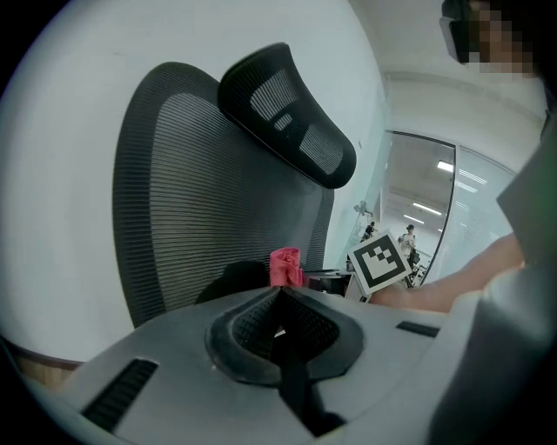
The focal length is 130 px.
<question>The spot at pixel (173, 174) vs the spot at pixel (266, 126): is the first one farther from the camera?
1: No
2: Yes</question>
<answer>1</answer>
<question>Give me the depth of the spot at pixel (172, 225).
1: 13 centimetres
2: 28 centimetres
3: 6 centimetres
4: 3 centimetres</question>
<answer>1</answer>
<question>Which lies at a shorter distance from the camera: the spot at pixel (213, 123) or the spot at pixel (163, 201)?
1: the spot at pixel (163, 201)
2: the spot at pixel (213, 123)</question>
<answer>1</answer>
